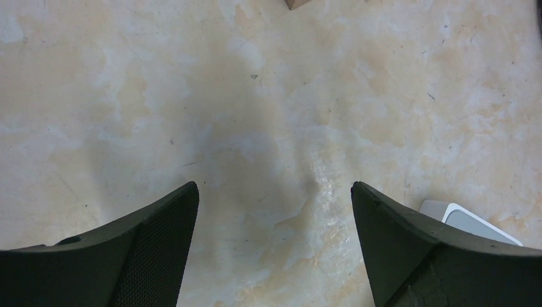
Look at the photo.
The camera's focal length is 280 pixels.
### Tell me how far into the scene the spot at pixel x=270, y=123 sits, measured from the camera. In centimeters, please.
17.3 cm

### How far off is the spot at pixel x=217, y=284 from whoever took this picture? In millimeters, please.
160 mm

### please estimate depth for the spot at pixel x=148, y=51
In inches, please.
6.3 in

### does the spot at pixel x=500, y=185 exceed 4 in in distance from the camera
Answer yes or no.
Yes

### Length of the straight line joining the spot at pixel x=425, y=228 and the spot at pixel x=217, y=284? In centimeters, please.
12.2 cm

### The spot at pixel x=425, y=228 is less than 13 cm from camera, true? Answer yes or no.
Yes

